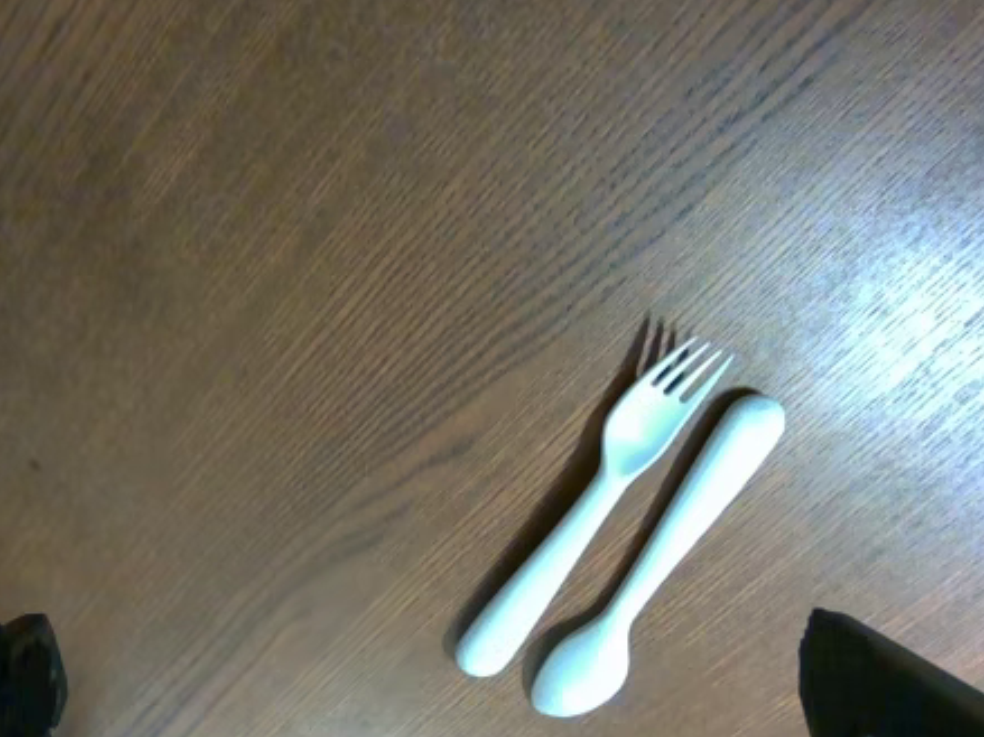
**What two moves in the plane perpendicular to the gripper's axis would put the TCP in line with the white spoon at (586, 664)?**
right 6.9 centimeters and down 15.0 centimeters

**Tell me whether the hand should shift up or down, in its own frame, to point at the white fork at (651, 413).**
down

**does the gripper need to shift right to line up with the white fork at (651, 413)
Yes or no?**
yes

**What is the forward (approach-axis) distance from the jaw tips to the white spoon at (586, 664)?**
14.8 centimeters

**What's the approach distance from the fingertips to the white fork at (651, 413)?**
15.7 centimeters

